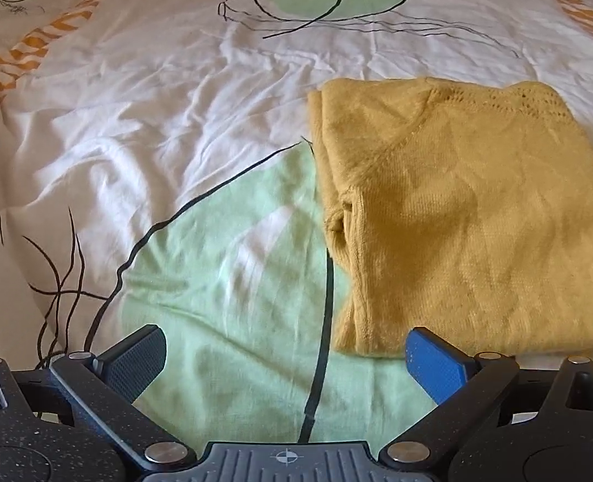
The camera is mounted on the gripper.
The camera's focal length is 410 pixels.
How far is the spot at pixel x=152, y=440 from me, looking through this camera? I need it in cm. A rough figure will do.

6 cm

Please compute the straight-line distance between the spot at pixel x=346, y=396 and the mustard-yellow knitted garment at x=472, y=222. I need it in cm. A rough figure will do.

12 cm

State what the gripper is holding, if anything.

Nothing; the jaws are open.

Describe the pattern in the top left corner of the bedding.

Orange and white stripes.

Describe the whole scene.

A folded mustard-yellow knitted garment lies on wrinkled white fabric printed with pale green shapes, black lines and some orange stripes. The open jaws of a black gripper with blue inner pads reach in from the bottom of the view.

